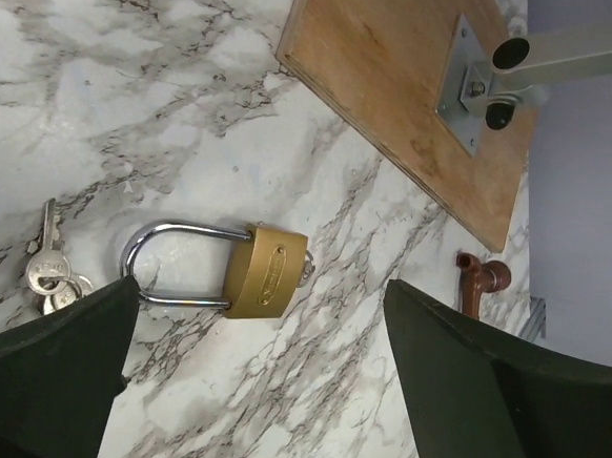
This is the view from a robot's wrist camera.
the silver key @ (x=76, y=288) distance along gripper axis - 1.9 centimetres
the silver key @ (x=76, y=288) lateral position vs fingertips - left: 8.4 centimetres
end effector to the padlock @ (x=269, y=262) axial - 6.4 centimetres
